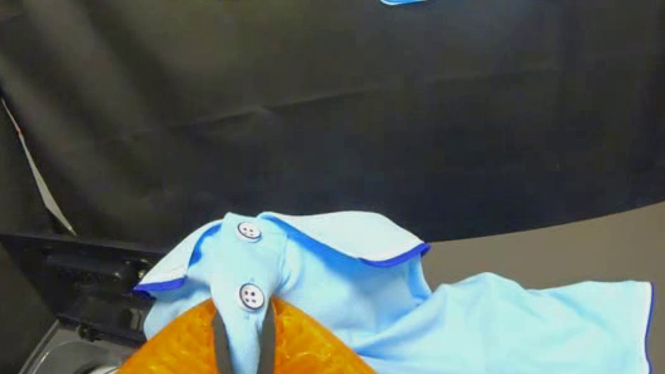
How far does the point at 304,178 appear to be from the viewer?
921 mm

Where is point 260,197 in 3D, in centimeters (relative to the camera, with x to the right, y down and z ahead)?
(-16.7, 2.8, 95.2)

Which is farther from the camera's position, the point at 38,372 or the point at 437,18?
the point at 437,18

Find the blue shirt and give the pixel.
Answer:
(445, 335)

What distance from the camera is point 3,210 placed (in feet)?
2.344

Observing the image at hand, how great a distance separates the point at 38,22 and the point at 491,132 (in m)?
1.017

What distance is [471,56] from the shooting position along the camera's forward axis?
2.394ft

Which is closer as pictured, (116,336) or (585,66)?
(116,336)

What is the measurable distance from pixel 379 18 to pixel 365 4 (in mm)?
40

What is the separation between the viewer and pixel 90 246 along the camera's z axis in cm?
38.4

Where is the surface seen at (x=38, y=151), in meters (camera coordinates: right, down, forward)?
(-0.678, -0.076, 0.782)

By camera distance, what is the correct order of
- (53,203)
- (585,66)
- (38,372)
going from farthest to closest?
(53,203) → (585,66) → (38,372)

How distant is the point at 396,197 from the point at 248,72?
1.470 ft

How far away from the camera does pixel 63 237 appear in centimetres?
39.0

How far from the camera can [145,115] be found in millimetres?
827

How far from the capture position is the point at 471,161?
0.854 metres

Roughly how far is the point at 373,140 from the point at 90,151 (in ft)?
2.107

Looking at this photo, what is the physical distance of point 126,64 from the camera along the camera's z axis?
766mm
